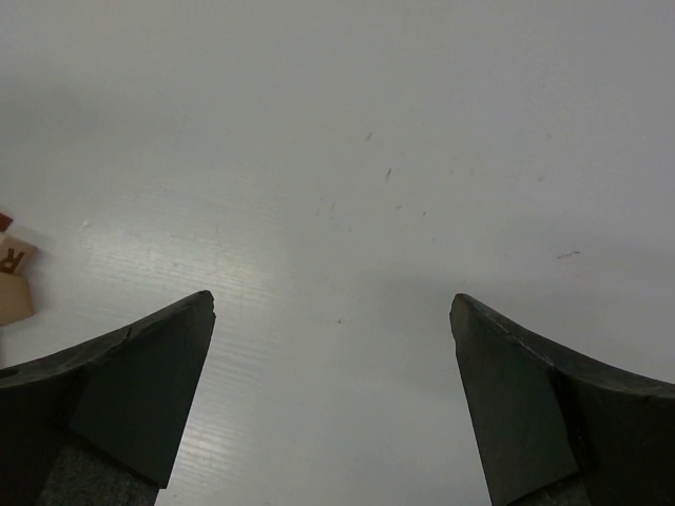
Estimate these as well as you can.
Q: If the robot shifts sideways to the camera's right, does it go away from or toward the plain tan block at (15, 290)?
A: away from
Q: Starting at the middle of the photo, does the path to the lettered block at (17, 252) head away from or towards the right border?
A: away from
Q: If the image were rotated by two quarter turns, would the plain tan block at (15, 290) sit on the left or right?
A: right
